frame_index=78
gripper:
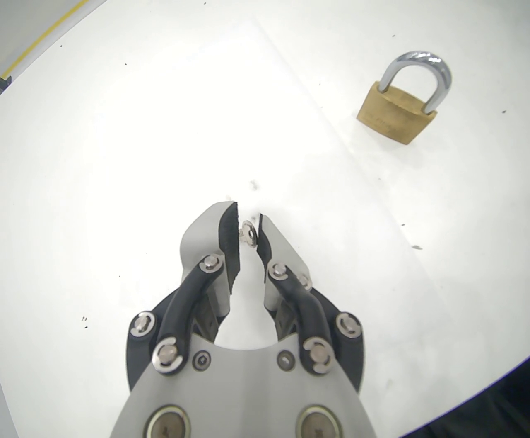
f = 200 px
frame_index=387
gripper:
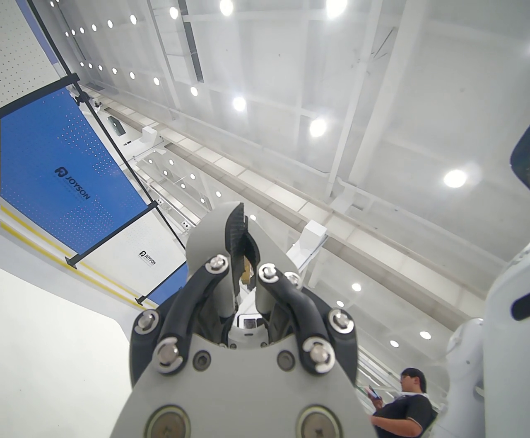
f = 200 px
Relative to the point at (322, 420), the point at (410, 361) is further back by 5110 millimetres.
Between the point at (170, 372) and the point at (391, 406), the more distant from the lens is the point at (391, 406).
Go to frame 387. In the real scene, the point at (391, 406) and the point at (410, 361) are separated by 6000 millimetres, point to point.
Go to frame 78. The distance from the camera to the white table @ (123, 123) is 205 millimetres.
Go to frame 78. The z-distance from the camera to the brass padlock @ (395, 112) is 128 millimetres.
